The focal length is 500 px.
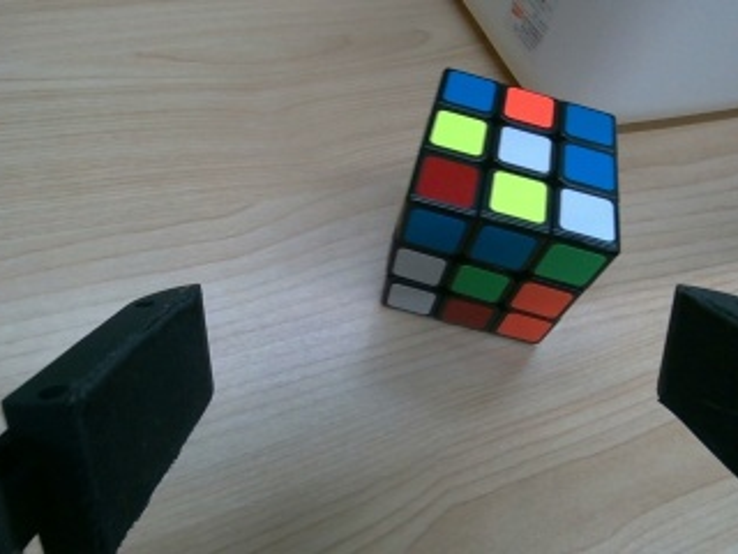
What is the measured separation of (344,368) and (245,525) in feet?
0.170

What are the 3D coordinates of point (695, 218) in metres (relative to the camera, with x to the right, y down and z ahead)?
(0.142, -0.026, 0.212)

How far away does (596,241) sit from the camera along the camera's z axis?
0.407 feet

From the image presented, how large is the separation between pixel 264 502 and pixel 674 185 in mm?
213

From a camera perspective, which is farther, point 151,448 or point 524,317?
point 524,317

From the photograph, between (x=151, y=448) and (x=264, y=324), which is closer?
(x=151, y=448)

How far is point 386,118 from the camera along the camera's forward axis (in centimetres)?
22.2

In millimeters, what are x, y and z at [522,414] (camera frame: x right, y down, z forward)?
(49, 44, 158)

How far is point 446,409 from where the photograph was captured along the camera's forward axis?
0.156 m

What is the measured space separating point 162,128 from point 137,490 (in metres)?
0.168

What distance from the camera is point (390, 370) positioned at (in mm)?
161

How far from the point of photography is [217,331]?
16.1 cm

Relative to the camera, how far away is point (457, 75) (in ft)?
0.494

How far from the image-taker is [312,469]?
143 millimetres

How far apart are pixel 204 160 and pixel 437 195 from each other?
4.39 inches

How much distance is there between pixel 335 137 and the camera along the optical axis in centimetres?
21.2

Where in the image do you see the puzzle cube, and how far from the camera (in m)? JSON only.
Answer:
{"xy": [506, 208], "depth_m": 0.126}

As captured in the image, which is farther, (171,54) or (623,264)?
(171,54)
